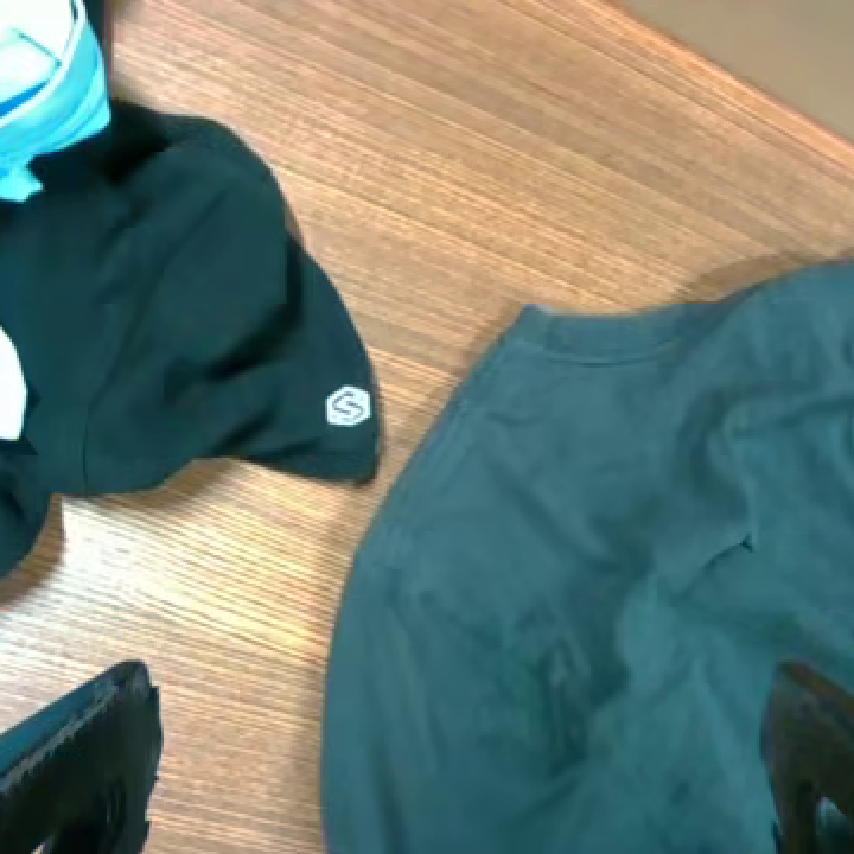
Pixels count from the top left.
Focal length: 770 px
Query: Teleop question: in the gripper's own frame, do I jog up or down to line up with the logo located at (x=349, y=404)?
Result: down
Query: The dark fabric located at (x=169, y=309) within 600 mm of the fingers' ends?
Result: Yes.
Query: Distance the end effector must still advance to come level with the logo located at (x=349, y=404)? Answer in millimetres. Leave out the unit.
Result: 229
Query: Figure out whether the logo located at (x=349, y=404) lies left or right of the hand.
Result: left
